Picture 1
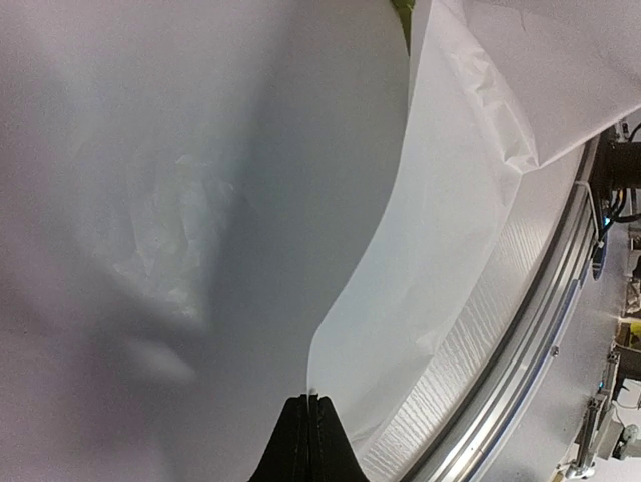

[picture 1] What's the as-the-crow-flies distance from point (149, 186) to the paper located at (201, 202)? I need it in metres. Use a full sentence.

The vector from point (149, 186) to the paper located at (201, 202) has a length of 0.019 m.

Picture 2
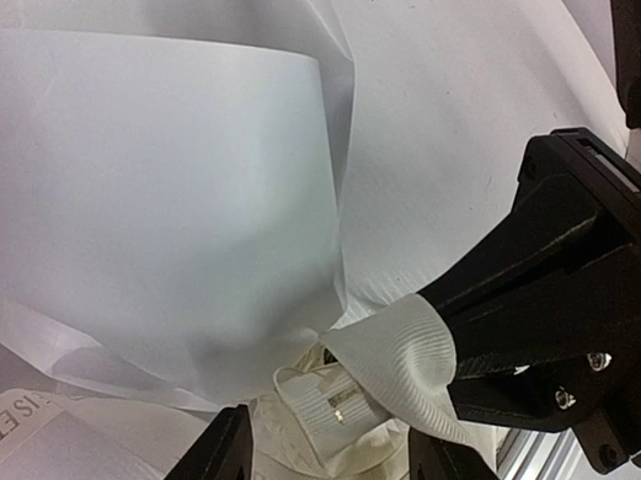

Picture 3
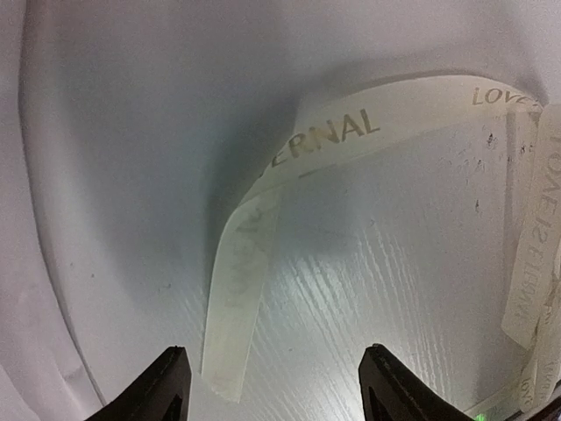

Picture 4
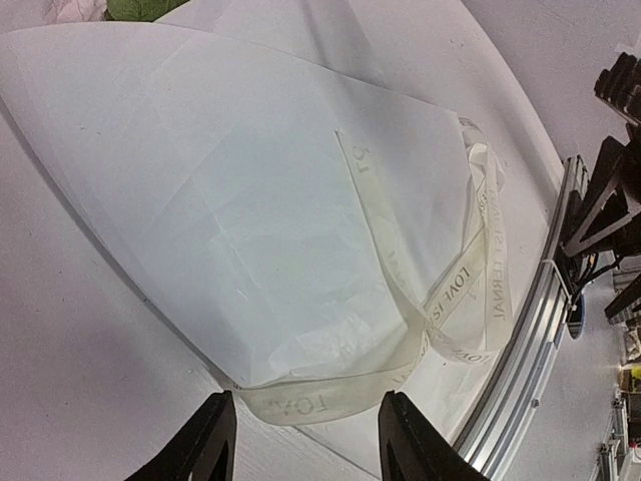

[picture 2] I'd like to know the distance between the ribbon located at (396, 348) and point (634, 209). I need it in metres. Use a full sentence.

The distance of the ribbon located at (396, 348) from point (634, 209) is about 0.070 m.

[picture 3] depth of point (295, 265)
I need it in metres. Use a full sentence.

Point (295, 265) appears at a camera distance of 0.133 m.

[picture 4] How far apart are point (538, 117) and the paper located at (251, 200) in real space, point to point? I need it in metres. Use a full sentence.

From point (538, 117) to the paper located at (251, 200) it is 0.573 m.

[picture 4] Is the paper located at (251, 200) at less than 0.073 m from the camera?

No.

